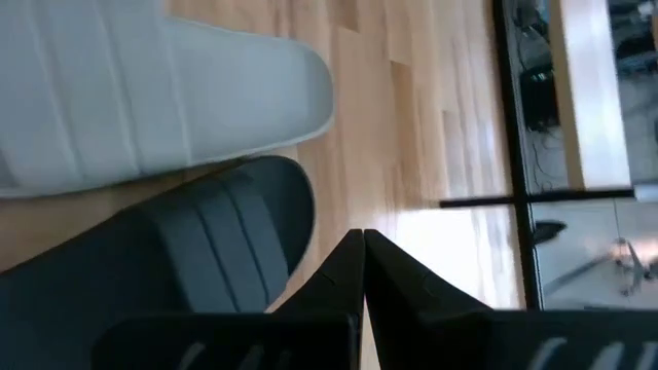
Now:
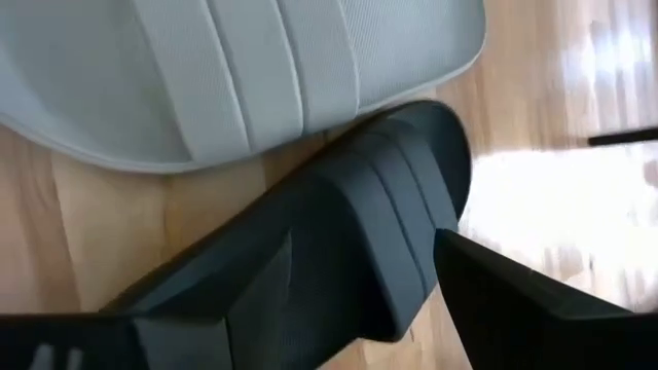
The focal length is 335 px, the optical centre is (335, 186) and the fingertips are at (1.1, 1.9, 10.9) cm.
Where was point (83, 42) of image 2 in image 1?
out of view
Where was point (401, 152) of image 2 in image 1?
[231, 197]
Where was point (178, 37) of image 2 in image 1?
[14, 82]
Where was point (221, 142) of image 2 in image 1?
[52, 173]
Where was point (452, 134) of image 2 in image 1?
[297, 186]
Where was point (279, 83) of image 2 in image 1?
[112, 130]
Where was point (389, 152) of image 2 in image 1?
[218, 196]
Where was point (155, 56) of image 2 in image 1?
out of view
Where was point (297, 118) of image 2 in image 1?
[128, 160]
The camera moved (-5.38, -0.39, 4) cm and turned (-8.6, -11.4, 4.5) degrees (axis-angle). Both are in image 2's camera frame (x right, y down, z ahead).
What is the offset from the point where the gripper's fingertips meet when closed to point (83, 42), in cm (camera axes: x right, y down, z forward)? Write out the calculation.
Match in image 1: out of view, so can't triangulate
Estimated depth ≈ 12.1 cm
Right of the camera = (x - centre x) * depth / focal length = (83 - 335) * 12.1 / 335 = -9.1 cm
Down from the camera = (y - centre y) * depth / focal length = (42 - 186) * 12.1 / 335 = -5.2 cm
From the fingertips = (right, down, depth) - fingertips = (-9.1, -5.2, 12.1) - (1.1, 1.9, 10.9) = (-10.2, -7.1, 1.2) cm
Would closing now pinch that exact spot? no
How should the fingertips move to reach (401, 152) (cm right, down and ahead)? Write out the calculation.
Match in image 1: (231, 197)
Lens distortion: small
Corrected for the turn = (231, 197) rotated by (8.6, 11.4, -4.5) degrees = (300, 152)
Disparity in x = 300 - 401 = -101 px
Pixels from centre = 300 - 335 = -35 px
Depth = (focal length * move right - pixels from centre * move ahead) / disparity = (335 * (-5.38) - (-35) * 4) / (-101) = (-1802.3 - (-140)) / (-101) = -1662.3 / (-101) = 16.5 cm
Right of the camera = (x - centre x) * depth / focal length = (401 - 335) * 16.5 / 335 = 3.3 cm
Down from the camera = (y - centre y) * depth / focal length = (152 - 186) * 16.5 / 335 = -1.7 cm
From the fingertips = (right, down, depth) - fingertips = (3.3, -1.7, 16.5) - (1.1, 1.9, 10.9) = (2.2, -3.6, 5.6) cm
Would closing now pinch that exact spot? no
